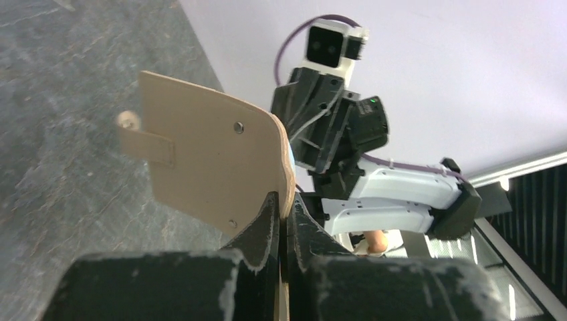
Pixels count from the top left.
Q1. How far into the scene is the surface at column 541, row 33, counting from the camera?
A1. 25.4 inches

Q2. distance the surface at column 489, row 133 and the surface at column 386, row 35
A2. 15.4 inches

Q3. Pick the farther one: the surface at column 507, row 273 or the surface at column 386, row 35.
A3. the surface at column 507, row 273

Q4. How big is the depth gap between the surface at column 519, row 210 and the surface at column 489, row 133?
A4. 115.5 inches

